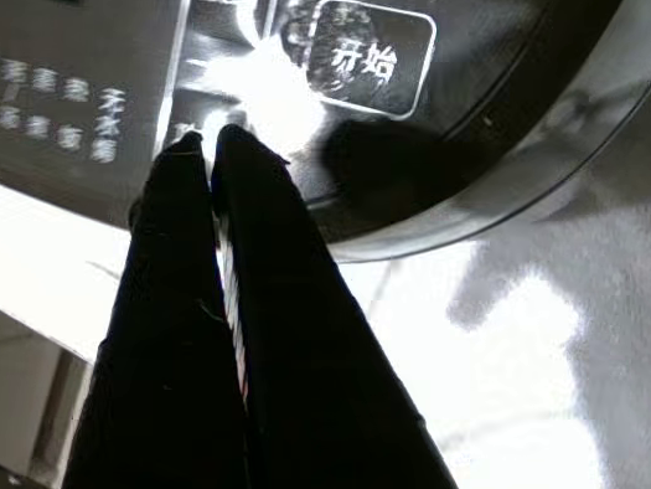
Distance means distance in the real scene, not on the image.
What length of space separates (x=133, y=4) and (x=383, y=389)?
102mm

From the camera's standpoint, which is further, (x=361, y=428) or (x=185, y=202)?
(x=185, y=202)

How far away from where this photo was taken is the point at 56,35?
0.162 metres

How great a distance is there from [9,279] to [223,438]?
15.09 inches

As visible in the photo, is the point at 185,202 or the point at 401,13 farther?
the point at 401,13

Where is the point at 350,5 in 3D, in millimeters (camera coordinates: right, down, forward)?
(4, -40, 137)

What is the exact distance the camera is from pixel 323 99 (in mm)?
142

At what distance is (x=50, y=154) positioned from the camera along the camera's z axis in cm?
16.9

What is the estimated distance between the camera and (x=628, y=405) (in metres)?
0.306

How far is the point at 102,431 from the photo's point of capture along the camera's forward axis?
0.247 feet

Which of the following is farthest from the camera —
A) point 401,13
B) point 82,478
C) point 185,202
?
point 401,13

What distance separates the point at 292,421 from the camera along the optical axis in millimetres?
78

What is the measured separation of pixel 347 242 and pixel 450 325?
0.179 m

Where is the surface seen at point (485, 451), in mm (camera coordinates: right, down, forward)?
(57, 77, 323)

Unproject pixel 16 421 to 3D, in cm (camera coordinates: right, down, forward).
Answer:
(-52.9, 30.7, 131.6)

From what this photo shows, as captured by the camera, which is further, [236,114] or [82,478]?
[236,114]

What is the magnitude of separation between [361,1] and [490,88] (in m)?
0.025

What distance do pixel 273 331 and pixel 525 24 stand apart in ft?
0.226

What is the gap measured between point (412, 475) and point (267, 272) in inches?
1.28

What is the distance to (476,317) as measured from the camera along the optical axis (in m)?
0.322

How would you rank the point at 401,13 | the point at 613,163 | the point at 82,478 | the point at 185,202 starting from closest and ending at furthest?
1. the point at 82,478
2. the point at 185,202
3. the point at 401,13
4. the point at 613,163

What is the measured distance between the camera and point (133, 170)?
0.161 meters

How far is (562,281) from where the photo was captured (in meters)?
0.310
